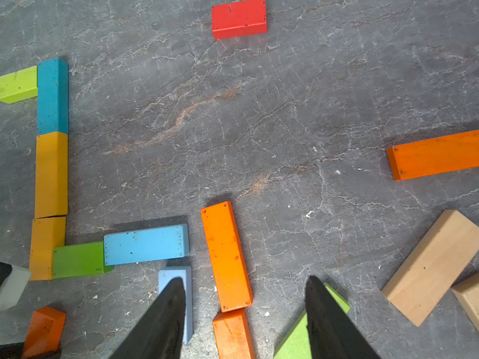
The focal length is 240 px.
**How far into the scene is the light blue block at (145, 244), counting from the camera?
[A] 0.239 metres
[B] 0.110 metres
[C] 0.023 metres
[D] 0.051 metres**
[A] 0.239 metres

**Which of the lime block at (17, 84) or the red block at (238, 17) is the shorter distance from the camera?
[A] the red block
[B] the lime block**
[A] the red block

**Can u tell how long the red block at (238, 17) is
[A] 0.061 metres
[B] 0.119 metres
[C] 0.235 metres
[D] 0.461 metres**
[A] 0.061 metres

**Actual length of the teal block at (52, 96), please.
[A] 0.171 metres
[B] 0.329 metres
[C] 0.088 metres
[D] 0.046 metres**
[C] 0.088 metres

